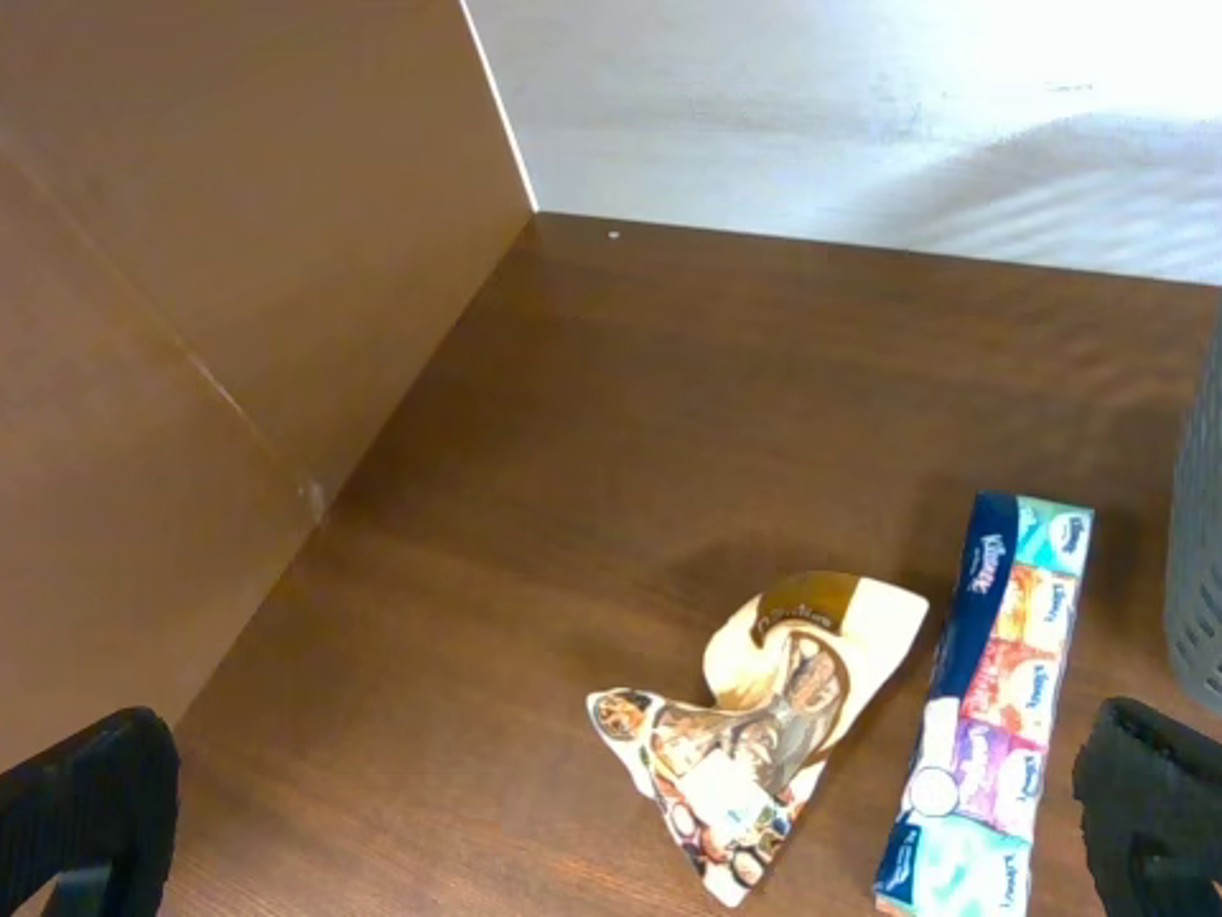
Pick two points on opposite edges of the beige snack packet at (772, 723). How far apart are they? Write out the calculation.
Physical size: about 19.7 cm
Opposite edges: (657, 803), (921, 621)
Size in the image = sqrt((921 - 657)^2 + (803 - 621)^2) = 321 px
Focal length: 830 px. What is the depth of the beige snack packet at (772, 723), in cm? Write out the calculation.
Depth = focal length * physical size / size in the image = 830 * 19.7 / 321 = 50.9 cm
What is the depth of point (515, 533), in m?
0.671
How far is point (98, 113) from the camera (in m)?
0.489
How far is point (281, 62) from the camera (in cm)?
59.7
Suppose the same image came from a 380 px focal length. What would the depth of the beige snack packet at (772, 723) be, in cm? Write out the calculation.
Depth = focal length * physical size / size in the image = 380 * 19.7 / 321 = 23.3 cm
